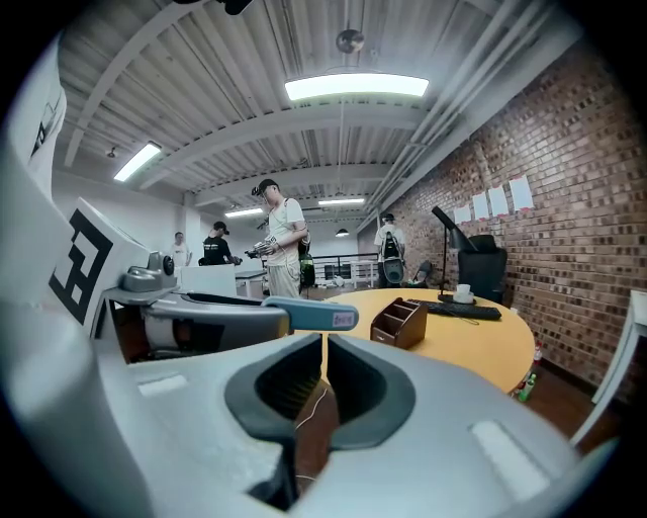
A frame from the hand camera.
Operator: how far away is point column 362, row 165 from the camera in this shot
Measure in metres. Round it.
Robot: 3.0m
Operator: how far away is point column 330, row 195 from the camera in this shot
Measure in metres. Round it.
Robot: 4.7m
Operator: how far away is point column 330, row 266 from the camera in this shot
Measure in metres. Round it.
Robot: 4.9m
Operator: how far away is point column 212, row 250 from the camera in this shot
Measure in metres. Round it.
Robot: 1.9m
Operator: how far away is point column 354, row 152 from the camera in this shot
Measure in metres. Round it.
Robot: 2.6m
Operator: how far away is point column 376, row 340 from the camera in this shot
Measure in metres. Round it.
Robot: 0.4m
